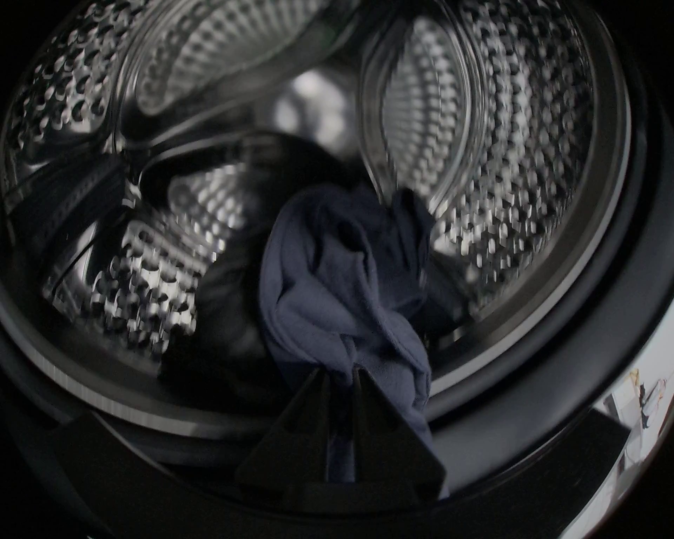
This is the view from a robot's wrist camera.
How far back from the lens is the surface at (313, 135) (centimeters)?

16.3 centimeters

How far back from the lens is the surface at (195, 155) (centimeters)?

14.6 centimeters

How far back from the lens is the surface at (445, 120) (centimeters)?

18.0 centimeters

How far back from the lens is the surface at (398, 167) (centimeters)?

22.1 centimeters

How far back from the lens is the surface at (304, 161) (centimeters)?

18.2 centimeters

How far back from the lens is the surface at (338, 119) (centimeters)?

15.4 centimeters

